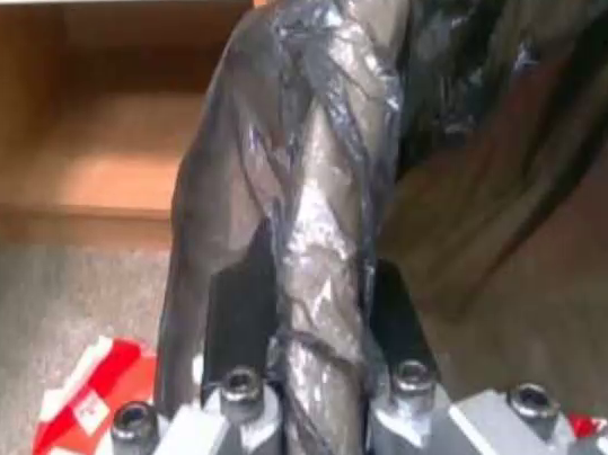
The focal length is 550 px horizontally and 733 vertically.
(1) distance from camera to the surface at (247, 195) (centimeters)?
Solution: Estimated at 15.0 centimeters.
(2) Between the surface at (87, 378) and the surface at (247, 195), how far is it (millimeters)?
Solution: Somewhere around 486 millimeters.
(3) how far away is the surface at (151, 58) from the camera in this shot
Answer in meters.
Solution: I'd say 0.870 meters.
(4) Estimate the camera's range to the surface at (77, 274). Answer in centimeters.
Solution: That's 70.2 centimeters.
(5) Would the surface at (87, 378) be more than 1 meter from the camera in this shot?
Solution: no
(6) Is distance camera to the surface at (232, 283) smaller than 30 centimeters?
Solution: yes
